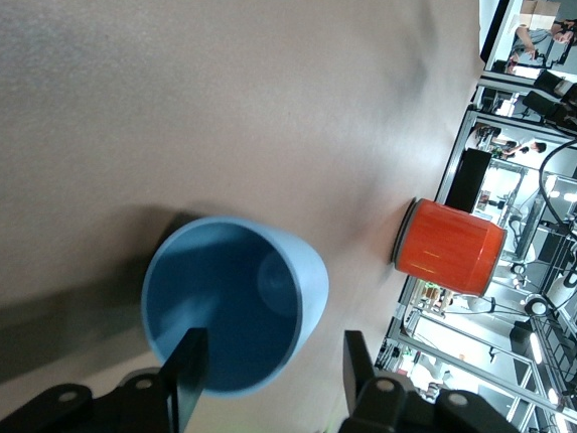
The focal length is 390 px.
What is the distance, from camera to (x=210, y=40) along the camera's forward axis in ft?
0.561

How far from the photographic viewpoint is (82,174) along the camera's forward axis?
13.9 centimetres

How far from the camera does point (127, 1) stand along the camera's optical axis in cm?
13.1

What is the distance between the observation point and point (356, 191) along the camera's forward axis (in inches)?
17.91

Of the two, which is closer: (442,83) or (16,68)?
(16,68)

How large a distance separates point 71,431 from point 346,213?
37.0 cm

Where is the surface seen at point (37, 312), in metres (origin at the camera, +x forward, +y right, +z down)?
(0.141, -0.090, 0.034)

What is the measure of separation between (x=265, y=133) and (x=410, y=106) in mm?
386

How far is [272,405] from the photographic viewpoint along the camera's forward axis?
0.443m

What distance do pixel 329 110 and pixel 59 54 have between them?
0.218 metres

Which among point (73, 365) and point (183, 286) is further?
point (183, 286)

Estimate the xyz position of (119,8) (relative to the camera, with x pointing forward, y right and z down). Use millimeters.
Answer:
(130, -56, -69)

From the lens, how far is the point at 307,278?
0.183 metres

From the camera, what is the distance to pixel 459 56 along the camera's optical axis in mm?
813

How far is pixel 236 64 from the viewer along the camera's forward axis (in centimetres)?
19.1

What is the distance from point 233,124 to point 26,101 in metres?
0.102

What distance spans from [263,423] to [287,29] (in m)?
0.400

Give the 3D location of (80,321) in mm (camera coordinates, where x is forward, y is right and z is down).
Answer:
(160, -84, 43)

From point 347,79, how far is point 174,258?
21.3cm

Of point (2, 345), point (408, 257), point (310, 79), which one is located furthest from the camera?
point (408, 257)

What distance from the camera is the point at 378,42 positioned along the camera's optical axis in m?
0.352

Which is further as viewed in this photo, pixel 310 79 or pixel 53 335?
pixel 310 79

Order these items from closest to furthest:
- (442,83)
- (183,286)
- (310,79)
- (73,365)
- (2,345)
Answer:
(2,345) → (73,365) → (183,286) → (310,79) → (442,83)
